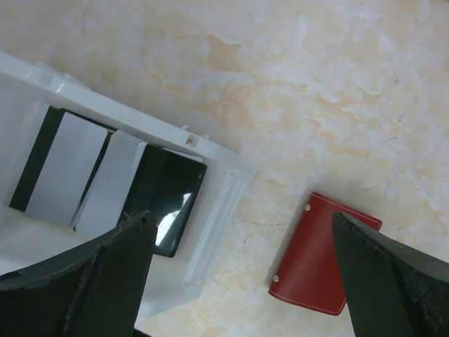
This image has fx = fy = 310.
<question>Does aligning the hand with the red card holder near (307, 285) involve moving right? (Y/N)</question>
<answer>Y</answer>
<question>Camera-to-red card holder near (307, 285) range? I need it in inches. A rough figure will do.</question>
<answer>11 inches</answer>
